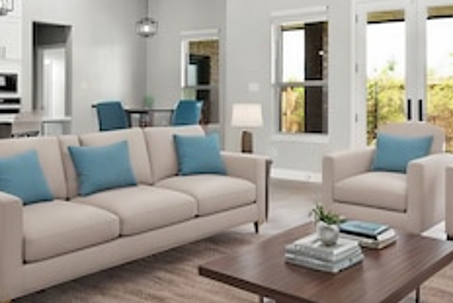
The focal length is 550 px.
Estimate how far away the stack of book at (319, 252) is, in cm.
246.5
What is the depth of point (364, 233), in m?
2.795
